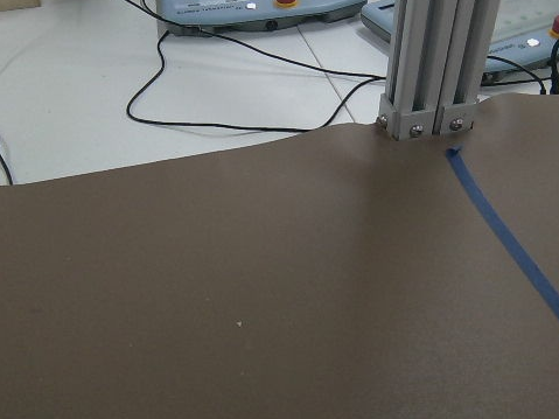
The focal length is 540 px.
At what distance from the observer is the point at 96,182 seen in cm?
38.2

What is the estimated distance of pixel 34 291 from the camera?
315 millimetres

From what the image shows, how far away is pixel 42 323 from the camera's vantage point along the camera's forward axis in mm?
298

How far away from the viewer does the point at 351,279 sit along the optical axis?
0.312 metres

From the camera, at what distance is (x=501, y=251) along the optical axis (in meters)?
0.323

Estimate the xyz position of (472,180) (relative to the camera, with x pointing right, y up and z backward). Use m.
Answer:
(0.133, 0.020, -0.370)

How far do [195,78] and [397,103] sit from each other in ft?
1.217

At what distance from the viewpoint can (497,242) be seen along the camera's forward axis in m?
0.328

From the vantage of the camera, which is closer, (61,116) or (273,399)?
(273,399)

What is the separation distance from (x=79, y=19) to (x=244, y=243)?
636mm

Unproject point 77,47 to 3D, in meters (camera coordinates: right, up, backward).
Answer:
(-0.277, 0.223, -0.757)

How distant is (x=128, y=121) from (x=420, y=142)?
36.0cm

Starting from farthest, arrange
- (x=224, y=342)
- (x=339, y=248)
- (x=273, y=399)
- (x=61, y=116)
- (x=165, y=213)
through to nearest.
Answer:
(x=61, y=116) → (x=165, y=213) → (x=339, y=248) → (x=224, y=342) → (x=273, y=399)

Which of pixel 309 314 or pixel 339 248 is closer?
pixel 309 314

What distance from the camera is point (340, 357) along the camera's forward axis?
0.275 metres

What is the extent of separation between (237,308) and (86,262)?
10.0 centimetres

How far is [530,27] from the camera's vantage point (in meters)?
0.695

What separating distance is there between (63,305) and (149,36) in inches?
21.79

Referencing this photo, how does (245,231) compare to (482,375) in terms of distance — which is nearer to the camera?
(482,375)

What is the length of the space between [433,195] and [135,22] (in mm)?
605

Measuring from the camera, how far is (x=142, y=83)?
2.235 ft

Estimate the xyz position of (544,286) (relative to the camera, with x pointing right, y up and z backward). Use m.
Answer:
(0.150, -0.044, -0.302)

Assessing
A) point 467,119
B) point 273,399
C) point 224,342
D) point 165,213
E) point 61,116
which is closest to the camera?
point 273,399
